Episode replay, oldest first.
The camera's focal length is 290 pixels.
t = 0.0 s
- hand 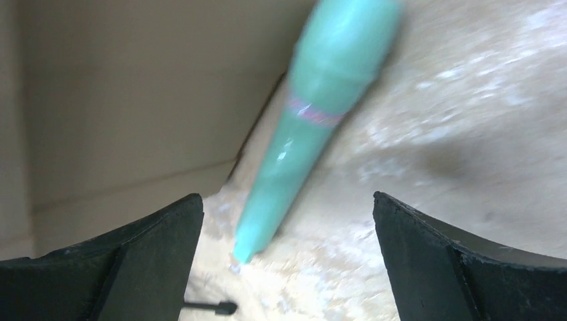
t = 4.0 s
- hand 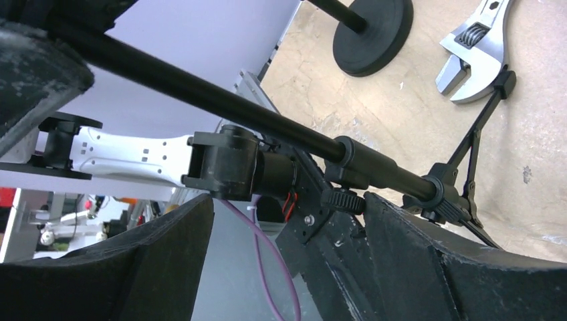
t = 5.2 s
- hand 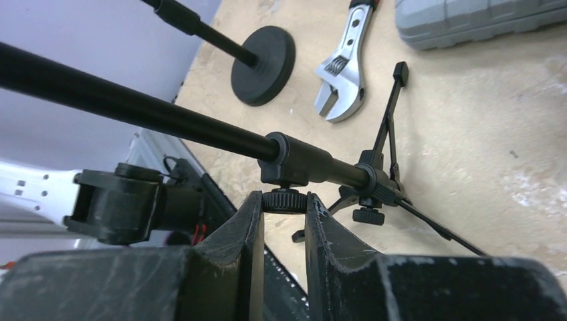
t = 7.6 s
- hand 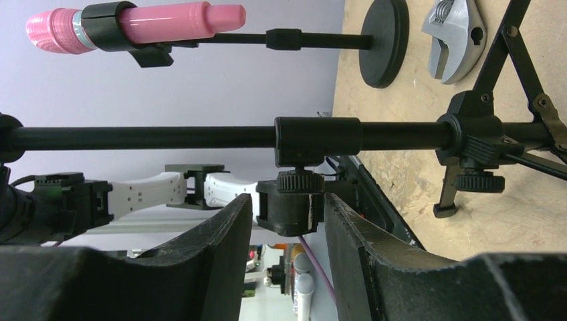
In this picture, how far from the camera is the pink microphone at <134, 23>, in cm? Relative to the camera, the pink microphone at <134, 23> sits at a depth of 27.6 cm.
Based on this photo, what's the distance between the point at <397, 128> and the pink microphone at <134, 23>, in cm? Measured in 3D, the distance from the point at <397, 128> to the pink microphone at <134, 23> is 27.0 cm.
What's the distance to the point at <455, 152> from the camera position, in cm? The z-distance from the camera to the point at <455, 152> is 14.1 cm.
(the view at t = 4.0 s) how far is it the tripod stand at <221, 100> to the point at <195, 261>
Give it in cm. The distance from the tripod stand at <221, 100> to the point at <195, 261> is 6.9 cm.
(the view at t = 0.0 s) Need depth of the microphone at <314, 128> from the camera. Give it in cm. Looking through the camera, the microphone at <314, 128> is about 17.1 cm away.
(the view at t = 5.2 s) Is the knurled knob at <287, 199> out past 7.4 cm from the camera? yes
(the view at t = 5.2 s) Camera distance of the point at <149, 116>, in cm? Measured from the camera, the point at <149, 116> is 8.6 cm away.
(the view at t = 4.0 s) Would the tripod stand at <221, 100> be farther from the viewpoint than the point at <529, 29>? no
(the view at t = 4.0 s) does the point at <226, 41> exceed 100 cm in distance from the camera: no
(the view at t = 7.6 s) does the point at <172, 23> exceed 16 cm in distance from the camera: yes
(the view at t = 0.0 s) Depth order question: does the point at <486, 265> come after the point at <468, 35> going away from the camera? no
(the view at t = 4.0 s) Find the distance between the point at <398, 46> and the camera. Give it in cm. Relative to the camera, the point at <398, 46> sits at a depth of 32.1 cm.
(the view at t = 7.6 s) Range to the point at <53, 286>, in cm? The range from the camera to the point at <53, 286> is 3.1 cm.
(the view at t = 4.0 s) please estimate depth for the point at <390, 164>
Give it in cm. The picture puts the point at <390, 164> at a depth of 15.4 cm.
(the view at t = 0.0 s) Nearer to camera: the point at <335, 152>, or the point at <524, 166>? Checking the point at <335, 152> against the point at <524, 166>, the one with less depth is the point at <524, 166>.
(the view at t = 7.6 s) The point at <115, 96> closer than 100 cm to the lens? yes
